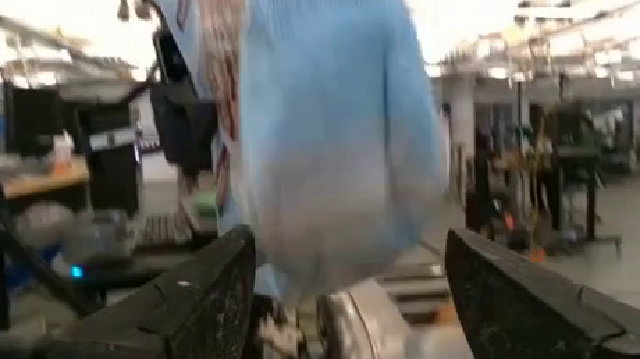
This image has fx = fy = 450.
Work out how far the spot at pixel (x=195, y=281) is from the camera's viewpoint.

0.075 m

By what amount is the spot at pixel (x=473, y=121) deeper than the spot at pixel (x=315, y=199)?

4.588 m

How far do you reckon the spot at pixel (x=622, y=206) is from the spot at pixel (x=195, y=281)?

5.742 m

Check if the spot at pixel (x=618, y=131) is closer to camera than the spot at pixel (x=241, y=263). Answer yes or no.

no

